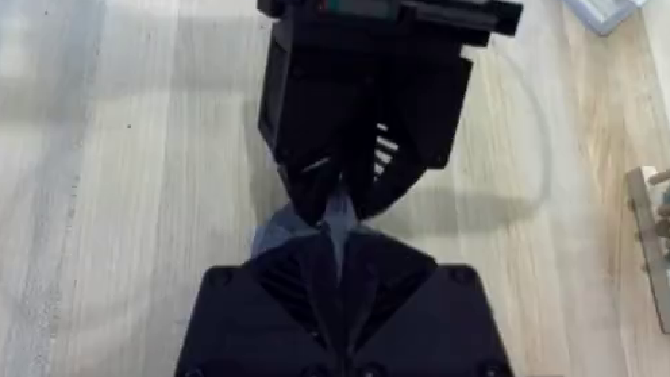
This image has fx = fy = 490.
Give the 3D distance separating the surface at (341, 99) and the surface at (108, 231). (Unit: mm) roughly 165 millimeters
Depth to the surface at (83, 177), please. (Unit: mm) roughly 290 millimeters
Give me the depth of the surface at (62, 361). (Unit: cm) roughly 25.8 centimeters
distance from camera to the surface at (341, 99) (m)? roughly 0.208 meters
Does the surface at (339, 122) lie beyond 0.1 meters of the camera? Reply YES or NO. YES
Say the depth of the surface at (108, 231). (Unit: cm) roughly 28.4 centimeters
